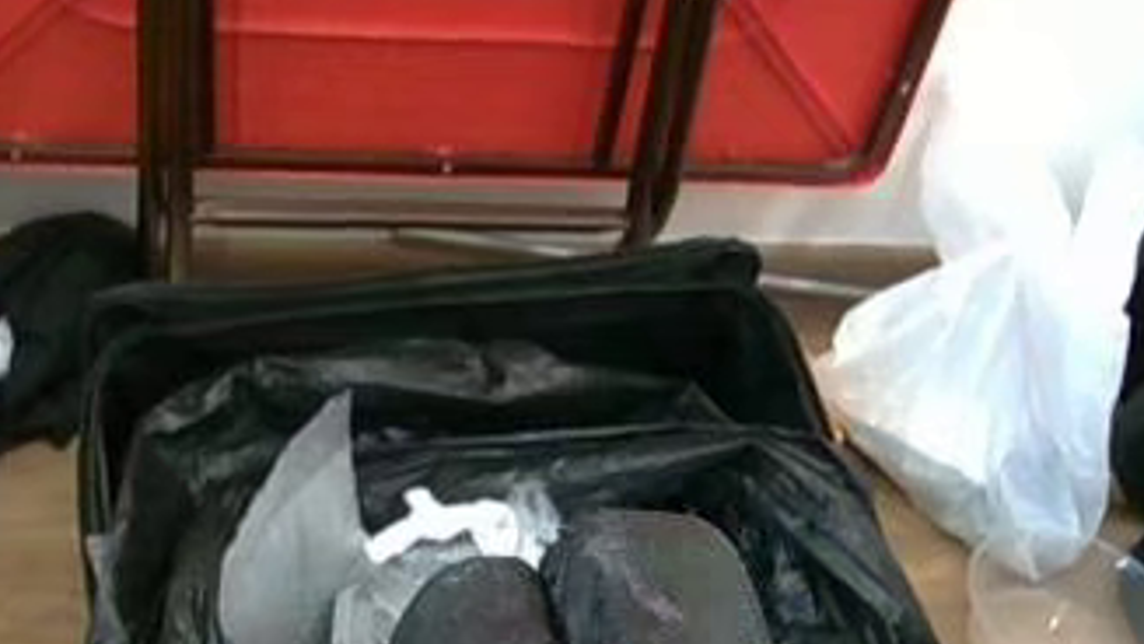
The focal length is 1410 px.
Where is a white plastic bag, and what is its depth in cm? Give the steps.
Location: (974, 376)
Edges: (941, 526), (1032, 148)
Size in pixels = √((1032 - 941)² + (526 - 148)²) = 389 px
True size ≈ 33.7 cm
Depth = focal length · true size / size in pixels = 1410 · 33.7 / 389 = 122.2 cm
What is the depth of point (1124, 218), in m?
1.180
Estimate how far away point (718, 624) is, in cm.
7.8
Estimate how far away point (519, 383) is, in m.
0.928
